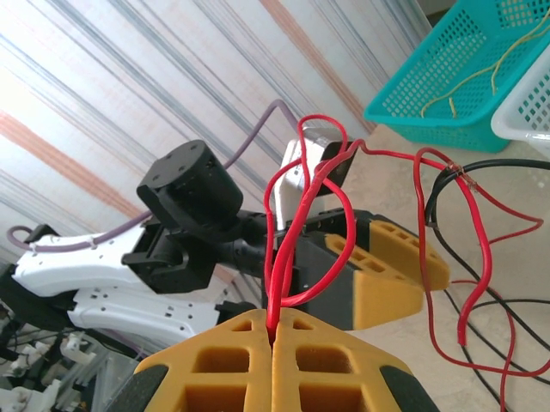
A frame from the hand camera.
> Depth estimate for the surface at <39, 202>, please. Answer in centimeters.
The surface at <39, 202> sits about 65.2 centimeters away.
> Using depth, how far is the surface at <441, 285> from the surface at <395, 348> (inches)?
Somewhere around 9.8 inches.
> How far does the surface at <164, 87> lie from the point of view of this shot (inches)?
Roughly 26.6 inches.
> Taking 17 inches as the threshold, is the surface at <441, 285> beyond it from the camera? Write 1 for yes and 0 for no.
0
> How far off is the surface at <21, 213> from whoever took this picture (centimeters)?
The surface at <21, 213> sits about 64.8 centimeters away.
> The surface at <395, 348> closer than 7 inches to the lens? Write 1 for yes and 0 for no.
0
